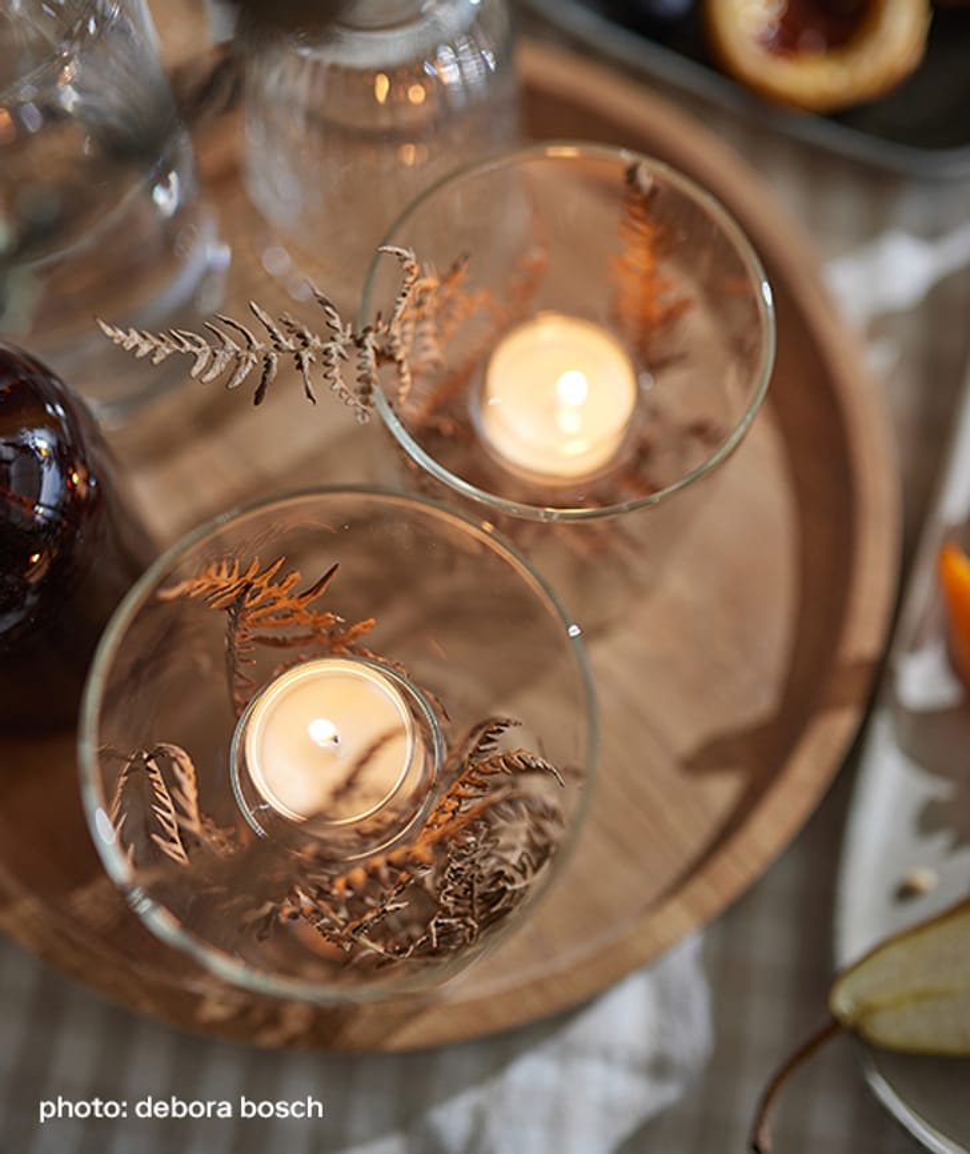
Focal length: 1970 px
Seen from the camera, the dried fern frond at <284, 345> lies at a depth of 13.8 in.
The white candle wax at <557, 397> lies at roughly 18.0 in from the camera.
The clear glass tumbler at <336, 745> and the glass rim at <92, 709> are 2.0 in apart.
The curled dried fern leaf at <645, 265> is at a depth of 17.6 in.
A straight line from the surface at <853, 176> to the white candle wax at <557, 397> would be 5.0 in long.
